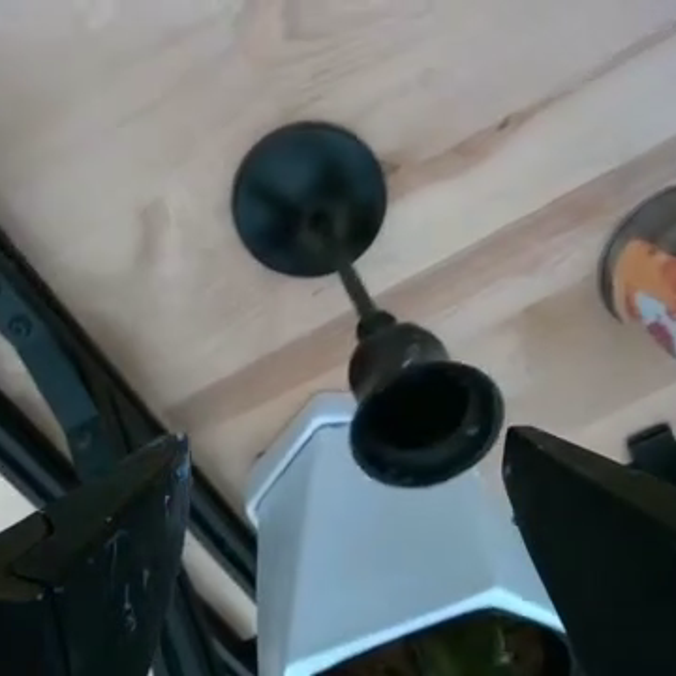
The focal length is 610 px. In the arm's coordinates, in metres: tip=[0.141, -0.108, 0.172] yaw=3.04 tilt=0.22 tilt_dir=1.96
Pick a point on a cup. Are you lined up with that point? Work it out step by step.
Cup: pixel (402, 372)
Spot straight below the gripper: (266, 174)
Gap right in the image ~ 0.017 m
Gap up in the image ~ -0.001 m
Image right, in the arm's axes = (cos(yaw), sin(yaw)) = (cos(3.04), sin(3.04)) = (-0.995, 0.101)
Image up, in the arm's axes = (-sin(yaw), cos(yaw)) = (-0.101, -0.995)
Move = gap right * image right + gap up * image up = 0.017 * (-0.995, 0.101) + (-0.001) * (-0.101, -0.995) = (-0.017, 0.003) m
Target = tip + move = (0.141, -0.108) + (-0.017, 0.003) = (0.124, -0.105) m
Length of the move = sqrt((-0.017)**2 + 0.003**2) = 0.017 m
Lined up (within 0.02 m)? 0.017 < 0.02, so yes
